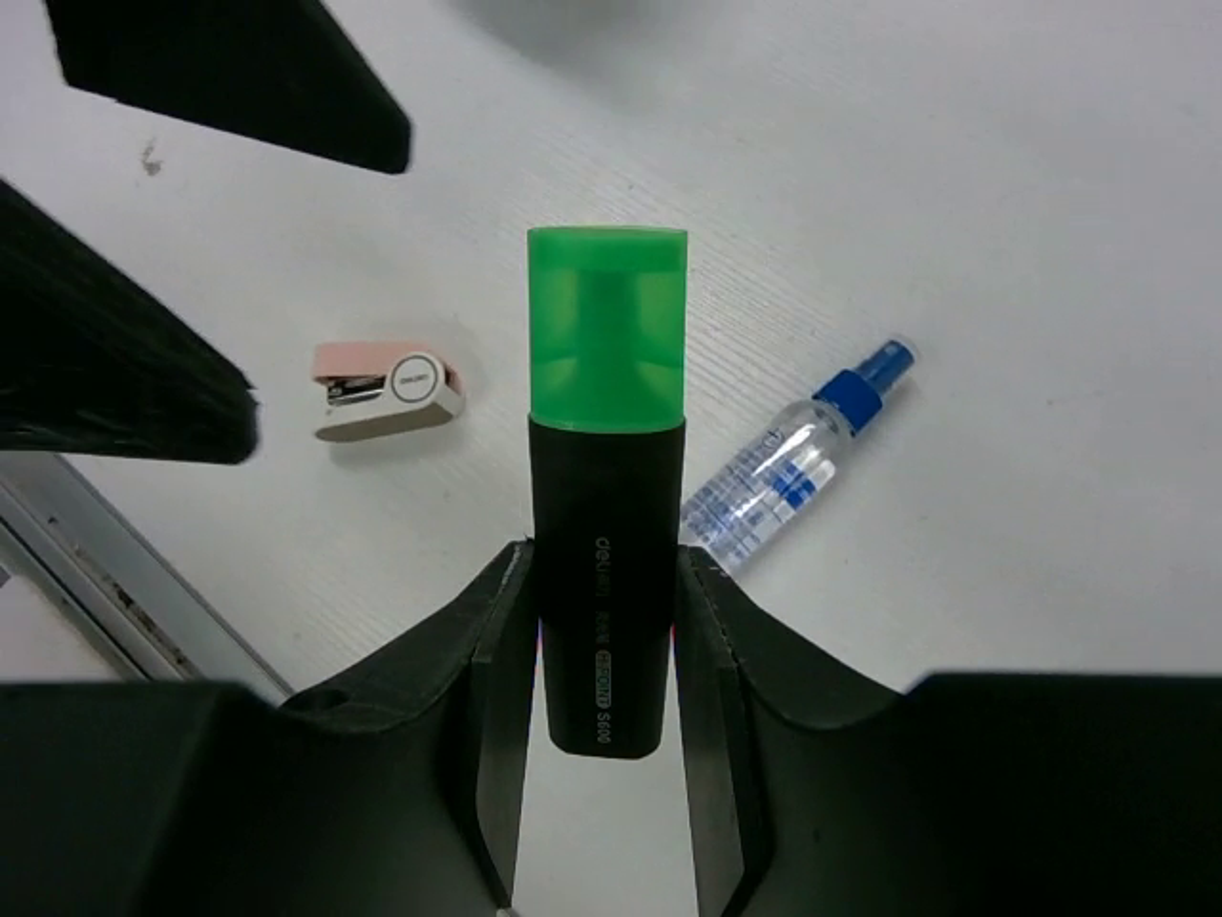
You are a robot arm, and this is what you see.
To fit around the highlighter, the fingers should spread 25 millimetres.
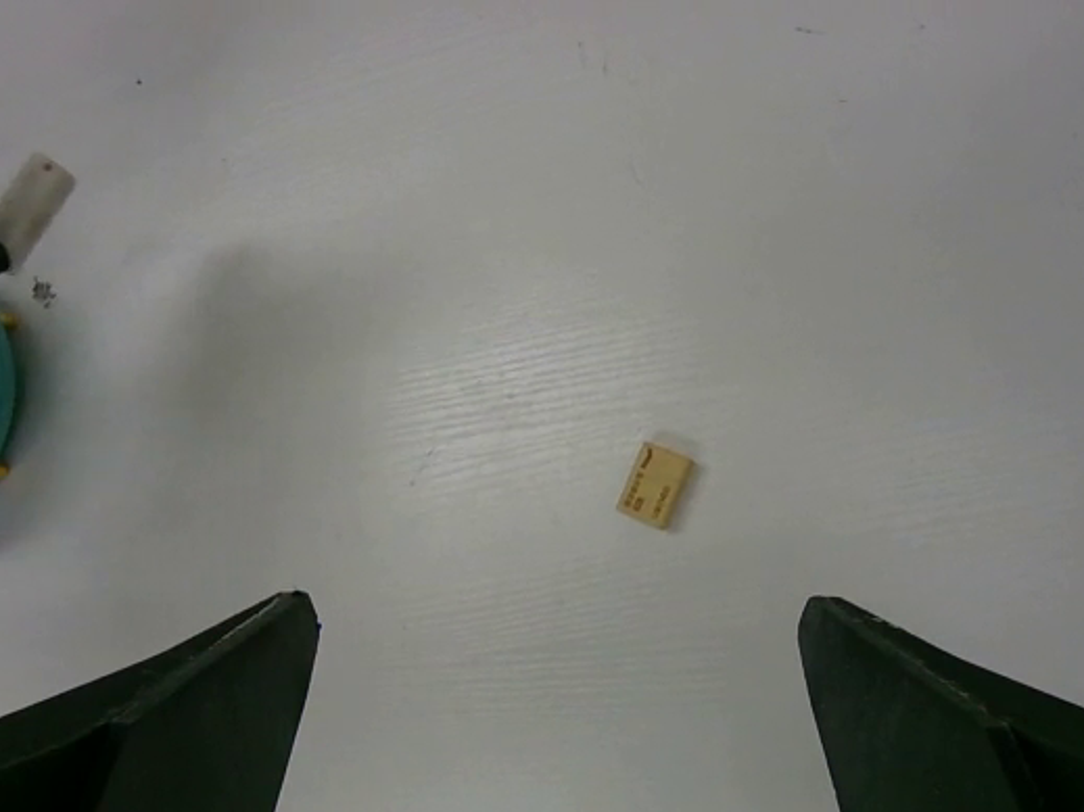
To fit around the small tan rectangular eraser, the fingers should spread 22 millimetres.
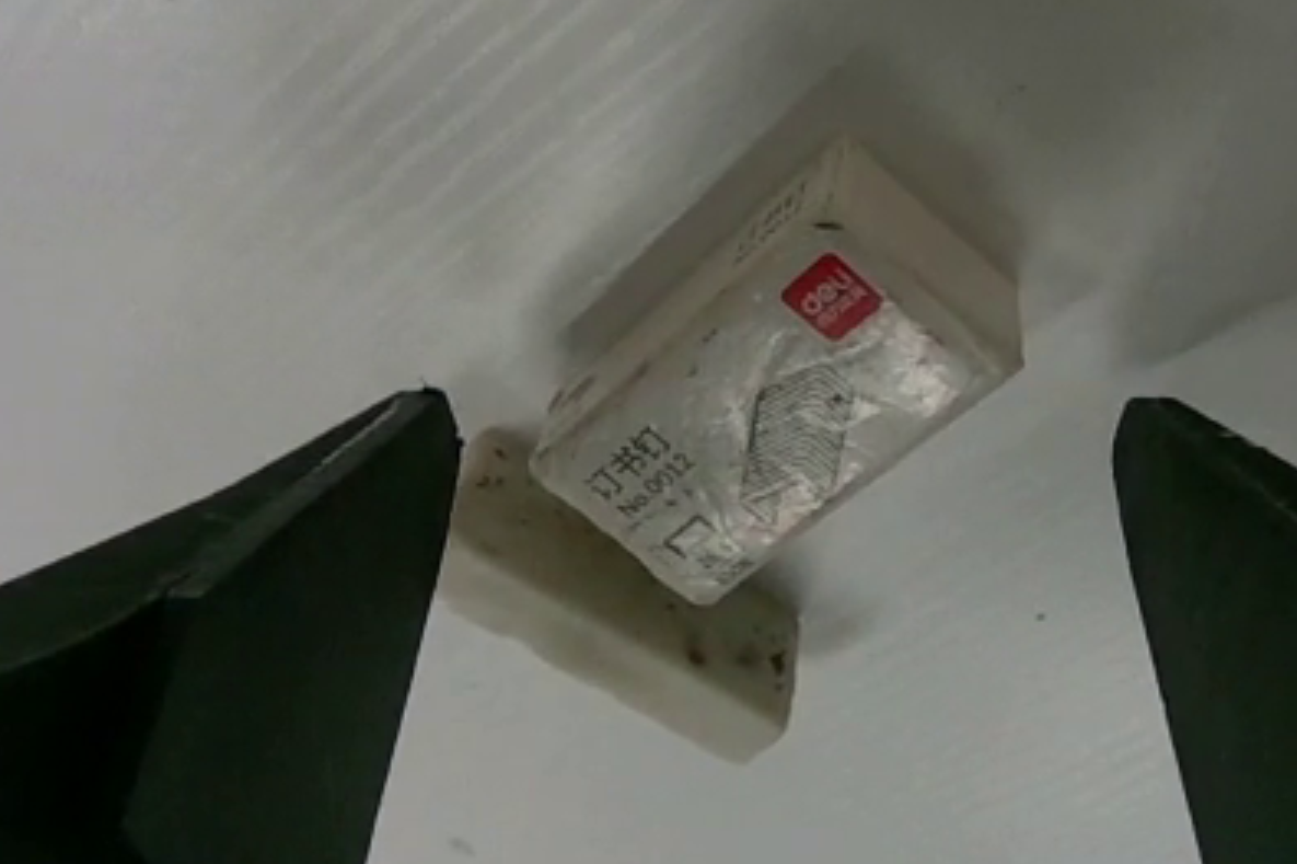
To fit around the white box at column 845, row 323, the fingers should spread 31 millimetres.
